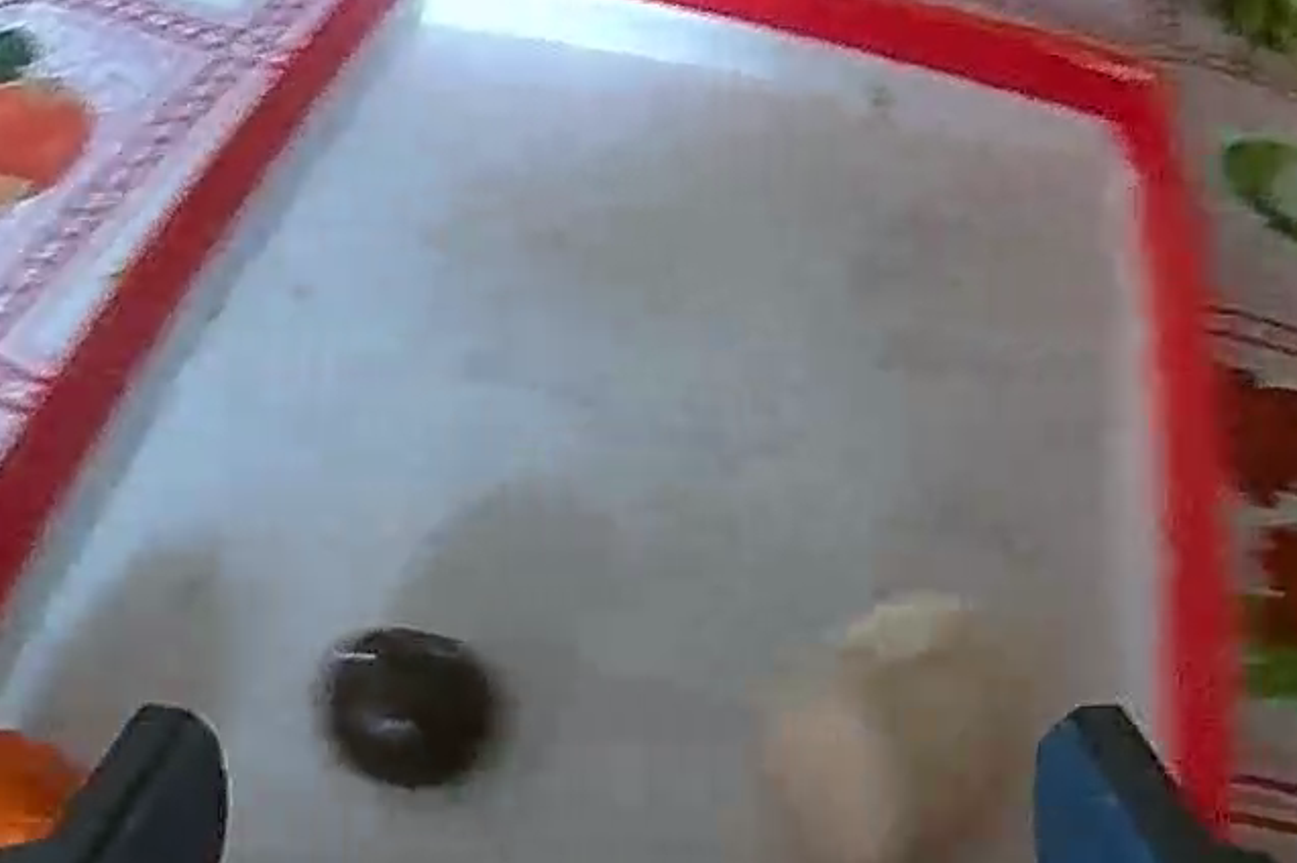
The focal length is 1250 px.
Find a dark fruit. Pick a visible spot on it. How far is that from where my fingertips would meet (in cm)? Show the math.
Where the fingertips would meet: at (621, 707), depth ≈ 13.1 cm
Dark fruit: at (412, 709), depth ≈ 17.7 cm
Forward = object depth − fingertip depth = 17.7 − 13.1 = 4.6 cm
Right of the fingertips ≈ -3.1 cm
Down from the fingertips ≈ 1.3 cm
Straight-line distance = √(forward² + right² + down²) = √(4.6² + (-3.1)² + 1.3²) = 5.7 cm
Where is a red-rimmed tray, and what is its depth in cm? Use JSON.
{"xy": [239, 186], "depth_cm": 25.7}
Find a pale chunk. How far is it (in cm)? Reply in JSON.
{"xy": [886, 766], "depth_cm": 17.1}
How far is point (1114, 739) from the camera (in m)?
0.104
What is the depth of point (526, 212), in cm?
27.9
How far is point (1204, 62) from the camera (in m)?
0.349
